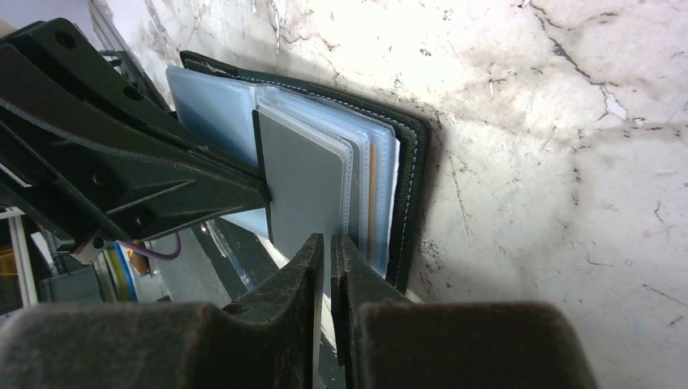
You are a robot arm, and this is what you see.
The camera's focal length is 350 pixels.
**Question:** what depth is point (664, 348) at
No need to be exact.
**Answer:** 8 cm

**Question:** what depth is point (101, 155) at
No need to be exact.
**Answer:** 17 cm

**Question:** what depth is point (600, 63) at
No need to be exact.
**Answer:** 8 cm

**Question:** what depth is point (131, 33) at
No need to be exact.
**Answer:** 40 cm

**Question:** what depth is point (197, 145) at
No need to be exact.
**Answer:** 17 cm

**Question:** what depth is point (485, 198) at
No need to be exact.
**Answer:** 11 cm

